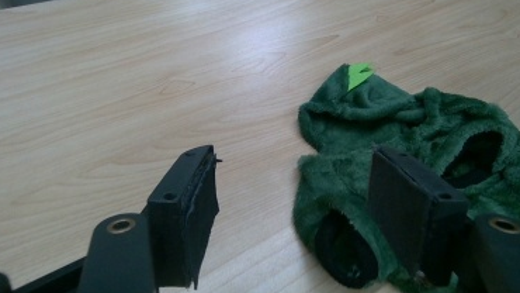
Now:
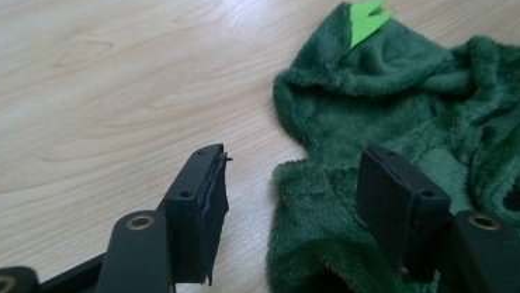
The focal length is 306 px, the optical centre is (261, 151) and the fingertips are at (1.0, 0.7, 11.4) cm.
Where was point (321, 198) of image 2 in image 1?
[327, 174]
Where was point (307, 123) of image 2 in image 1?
[319, 135]
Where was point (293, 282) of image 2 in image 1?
[309, 221]
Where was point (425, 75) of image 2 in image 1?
[395, 109]
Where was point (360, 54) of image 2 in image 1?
[354, 94]
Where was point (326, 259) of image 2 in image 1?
[331, 203]
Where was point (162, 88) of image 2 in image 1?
[226, 110]
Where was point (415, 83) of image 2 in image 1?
[388, 114]
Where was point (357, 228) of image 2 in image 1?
[349, 194]
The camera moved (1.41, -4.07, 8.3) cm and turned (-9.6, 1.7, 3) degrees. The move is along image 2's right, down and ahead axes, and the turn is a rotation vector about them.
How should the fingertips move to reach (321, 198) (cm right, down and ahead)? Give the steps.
In image 1: (327, 174)
Lens distortion: small
Corrected for the turn = (327, 174) rotated by (9.6, -1.7, -3) degrees = (317, 119)
Disparity in y = 119 − 198 = -79 px
Pixels from centre = 119 − 151 = -32 px
Depth = (focal length × move down − pixels from centre × move ahead) / disparity = (306 × (-4.07) − (-32) × 8.3) / (-79) = (-1245.42 − (-265.6)) / (-79) = -979.82 / (-79) = 12.4 cm
Right of the camera = (x − centre x) × depth / focal length = (321 − 261) × 12.4 / 306 = 2.4 cm
Down from the camera = (y − centre y) × depth / focal length = (198 − 151) × 12.4 / 306 = 1.9 cm
From the fingertips = (right, down, depth) − fingertips = (2.4, 1.9, 12.4) − (1.0, 0.7, 11.4) = (1.4, 1.2, 1.0) cm
Is that point where the fingertips would close? maybe
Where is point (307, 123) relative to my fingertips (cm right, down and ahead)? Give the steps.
In image 1: (319, 135)
Lens distortion: small
Corrected for the turn = (319, 135) rotated by (9.6, -1.7, -3) degrees = (309, 80)
Disparity in y = 80 − 123 = -43 px
Pixels from centre = 80 − 151 = -71 px
Depth = (focal length × move down − pixels from centre × move ahead) / disparity = (306 × (-4.07) − (-71) × 8.3) / (-43) = (-1245.42 − (-589.3)) / (-43) = -656.12 / (-43) = 15.3 cm
Right of the camera = (x − centre x) × depth / focal length = (307 − 261) × 15.3 / 306 = 2.3 cm
Down from the camera = (y − centre y) × depth / focal length = (123 − 151) × 15.3 / 306 = -1.4 cm
From the fingertips = (right, down, depth) − fingertips = (2.3, -1.4, 15.3) − (1.0, 0.7, 11.4) = (1.3, -2.1, 3.9) cm
Is that point where the fingertips would close? no
